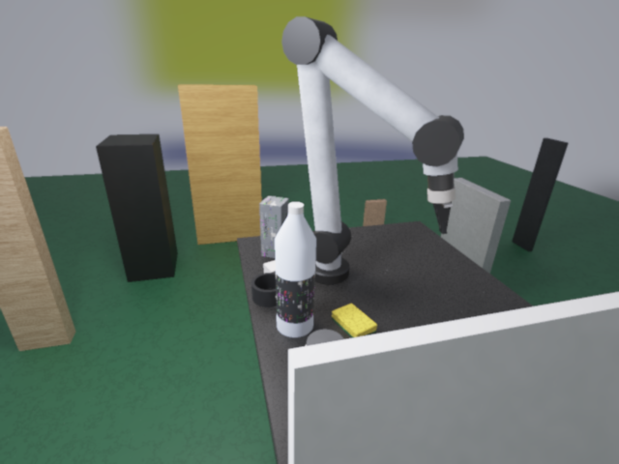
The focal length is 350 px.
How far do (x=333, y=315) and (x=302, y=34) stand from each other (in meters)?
0.654

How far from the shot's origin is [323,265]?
102.1 centimetres

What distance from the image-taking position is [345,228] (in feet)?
3.364

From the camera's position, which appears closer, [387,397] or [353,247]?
[387,397]

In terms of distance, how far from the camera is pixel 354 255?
1.176m

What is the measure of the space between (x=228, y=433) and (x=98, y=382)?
2.401 feet

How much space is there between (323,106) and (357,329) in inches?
21.01

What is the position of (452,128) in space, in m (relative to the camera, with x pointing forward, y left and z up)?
(0.720, -0.290, 0.211)

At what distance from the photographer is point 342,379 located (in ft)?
0.944

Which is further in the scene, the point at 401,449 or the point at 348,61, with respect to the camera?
the point at 348,61

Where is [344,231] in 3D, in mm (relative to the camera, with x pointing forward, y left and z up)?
(1014, -101, 1)

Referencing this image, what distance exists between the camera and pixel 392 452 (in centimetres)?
35.3

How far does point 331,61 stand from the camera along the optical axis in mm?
793

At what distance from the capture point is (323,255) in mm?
989

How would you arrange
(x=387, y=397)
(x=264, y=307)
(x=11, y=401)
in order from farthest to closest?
(x=11, y=401) > (x=264, y=307) > (x=387, y=397)

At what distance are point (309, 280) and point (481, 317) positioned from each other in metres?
0.470

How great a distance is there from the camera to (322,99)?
2.788 ft

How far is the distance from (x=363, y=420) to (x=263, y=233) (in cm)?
84.1

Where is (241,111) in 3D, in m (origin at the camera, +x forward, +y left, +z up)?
(2.669, 0.514, 0.908)

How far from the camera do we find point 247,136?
9.046 ft

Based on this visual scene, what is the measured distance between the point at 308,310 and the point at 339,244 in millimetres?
240

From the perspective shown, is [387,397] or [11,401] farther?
[11,401]

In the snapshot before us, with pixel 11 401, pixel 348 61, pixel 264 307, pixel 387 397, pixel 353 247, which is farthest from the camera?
pixel 11 401
